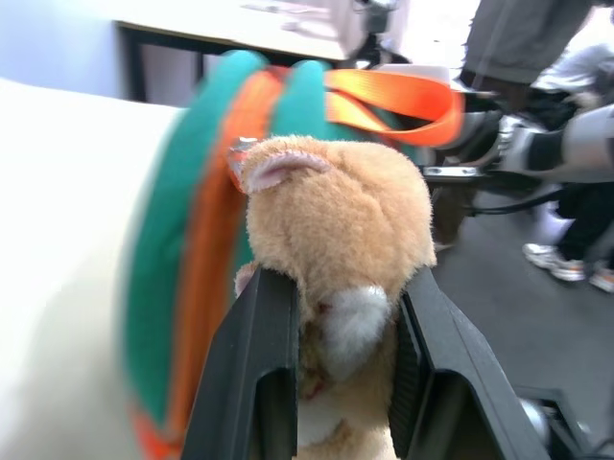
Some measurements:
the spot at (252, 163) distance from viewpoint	0.08m.
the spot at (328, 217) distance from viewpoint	0.07m.
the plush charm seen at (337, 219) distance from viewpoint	0.07m.
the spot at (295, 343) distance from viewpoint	0.06m.
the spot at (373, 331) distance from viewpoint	0.07m.
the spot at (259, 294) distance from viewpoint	0.07m.
